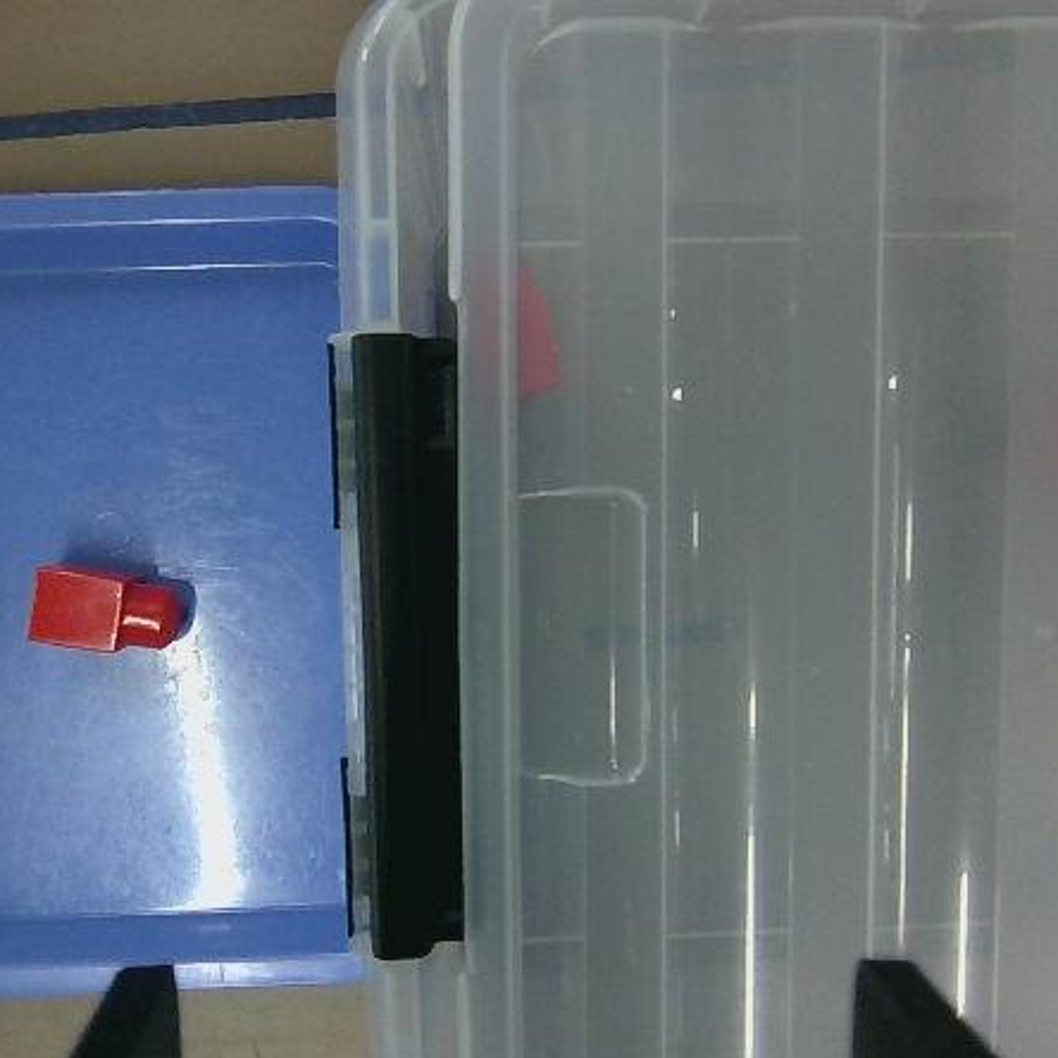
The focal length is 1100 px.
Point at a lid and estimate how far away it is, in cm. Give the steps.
Position in the image: (15, 387)
Opposite edges: (44, 196), (69, 987)
Span in the image = sqrt((69 - 44)^2 + (987 - 196)^2) = 791 px
Real span ≈ 33.2 cm
Depth = focal length * real span / span in the image = 1100 * 33.2 / 791 = 46.2 cm
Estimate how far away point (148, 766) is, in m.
0.488
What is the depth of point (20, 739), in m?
0.486
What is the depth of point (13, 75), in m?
0.471
